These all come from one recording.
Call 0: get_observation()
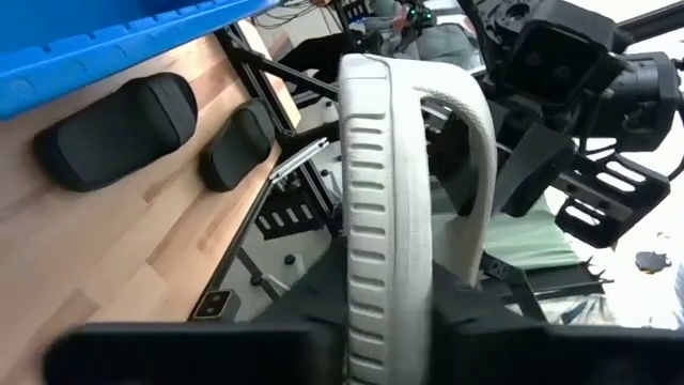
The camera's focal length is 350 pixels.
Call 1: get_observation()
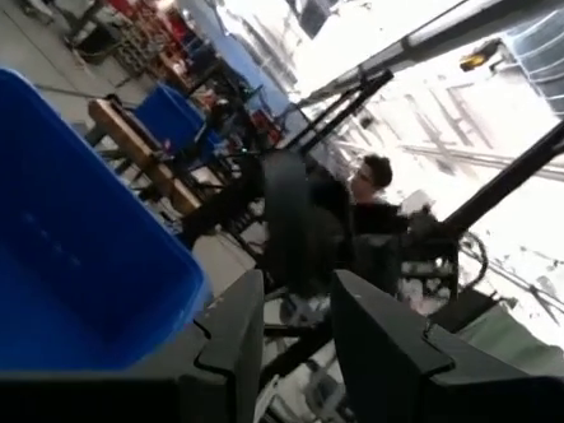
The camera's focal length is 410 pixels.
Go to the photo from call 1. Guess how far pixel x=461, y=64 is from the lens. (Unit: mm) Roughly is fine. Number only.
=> 3358
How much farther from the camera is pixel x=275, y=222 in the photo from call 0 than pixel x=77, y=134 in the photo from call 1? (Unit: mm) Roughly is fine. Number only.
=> 335
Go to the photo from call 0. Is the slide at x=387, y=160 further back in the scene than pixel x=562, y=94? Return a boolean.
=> false
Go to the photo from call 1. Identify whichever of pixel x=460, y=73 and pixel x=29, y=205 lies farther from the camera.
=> pixel x=460, y=73
